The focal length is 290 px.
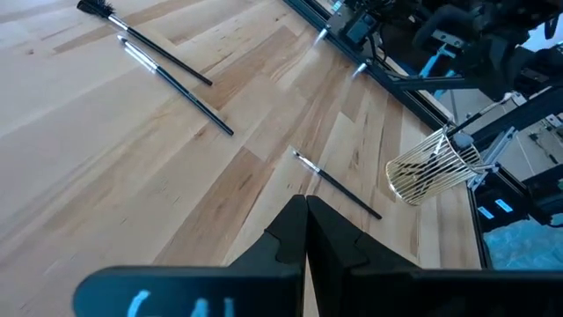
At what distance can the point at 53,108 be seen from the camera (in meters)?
0.226

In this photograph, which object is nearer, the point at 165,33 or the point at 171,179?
the point at 171,179

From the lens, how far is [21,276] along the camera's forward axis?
166 mm

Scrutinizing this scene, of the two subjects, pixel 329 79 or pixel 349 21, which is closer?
pixel 329 79

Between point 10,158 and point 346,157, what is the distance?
0.346 m

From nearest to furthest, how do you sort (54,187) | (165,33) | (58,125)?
(54,187) → (58,125) → (165,33)

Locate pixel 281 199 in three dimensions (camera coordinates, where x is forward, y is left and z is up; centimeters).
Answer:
(30.1, 0.2, -3.9)

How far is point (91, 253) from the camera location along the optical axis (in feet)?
0.621

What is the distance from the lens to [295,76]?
44.6 centimetres

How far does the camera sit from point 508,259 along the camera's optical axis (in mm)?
2003

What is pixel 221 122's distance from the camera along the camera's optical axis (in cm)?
30.9

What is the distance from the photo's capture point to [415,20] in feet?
1.703

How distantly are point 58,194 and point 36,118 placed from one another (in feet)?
0.218

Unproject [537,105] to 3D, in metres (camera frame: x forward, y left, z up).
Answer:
(0.527, -0.474, 0.107)

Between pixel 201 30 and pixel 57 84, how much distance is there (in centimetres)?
19.7

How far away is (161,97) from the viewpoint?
287mm

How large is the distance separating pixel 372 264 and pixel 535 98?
665mm

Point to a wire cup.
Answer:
[432,165]
